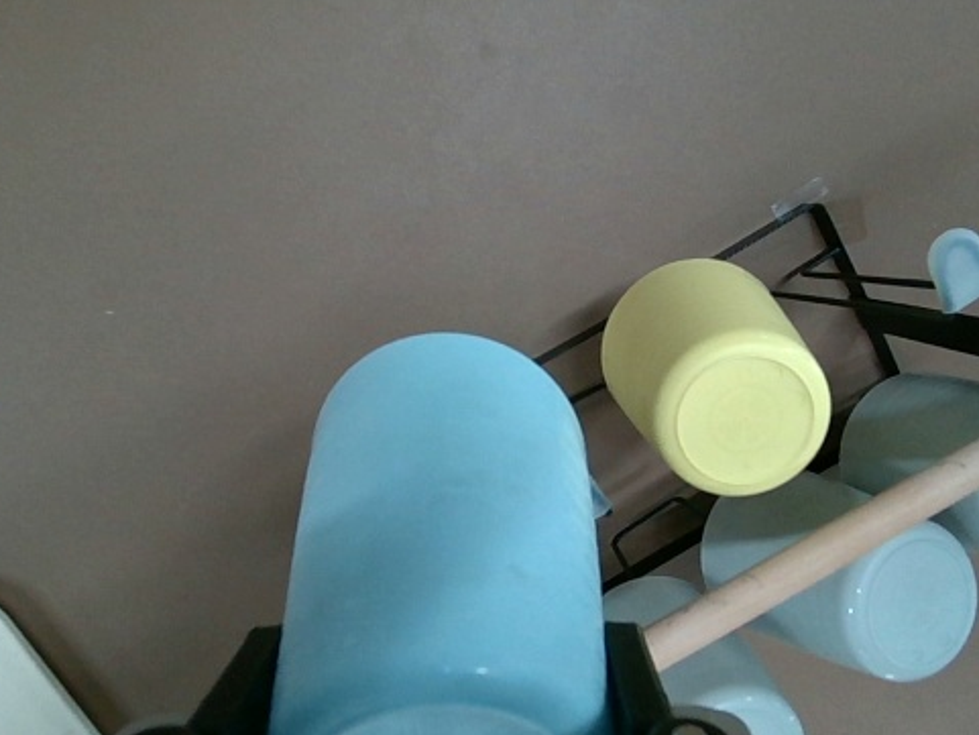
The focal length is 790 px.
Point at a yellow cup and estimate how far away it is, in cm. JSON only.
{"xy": [709, 371], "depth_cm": 24.5}
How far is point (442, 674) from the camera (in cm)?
12.0
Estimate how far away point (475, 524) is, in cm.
14.4
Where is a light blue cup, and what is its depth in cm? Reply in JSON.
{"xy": [438, 689], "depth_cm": 11.9}
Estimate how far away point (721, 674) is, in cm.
28.8
